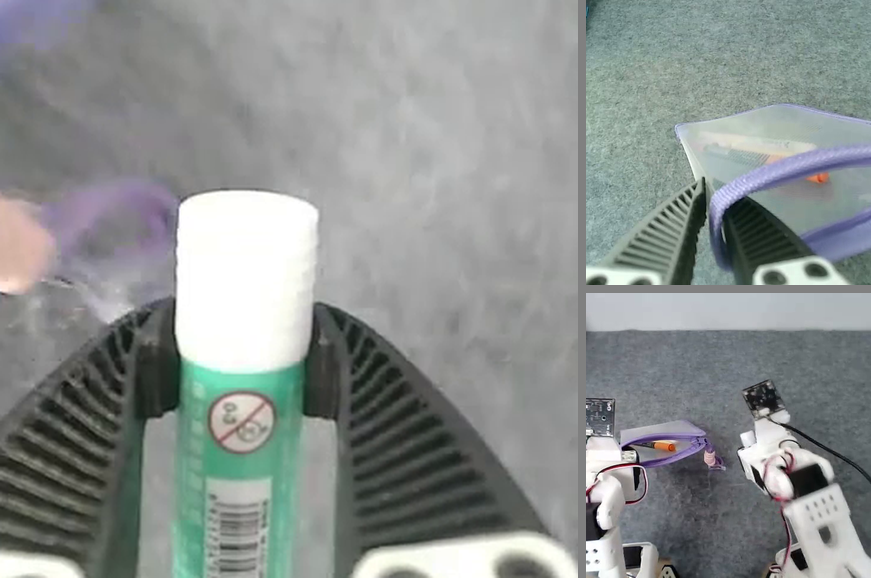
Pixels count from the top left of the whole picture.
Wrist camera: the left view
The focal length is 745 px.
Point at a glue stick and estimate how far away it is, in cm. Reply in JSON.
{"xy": [247, 287], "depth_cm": 11.3}
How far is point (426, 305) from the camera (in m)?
0.253
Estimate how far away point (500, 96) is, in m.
0.271
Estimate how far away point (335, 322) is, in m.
0.130
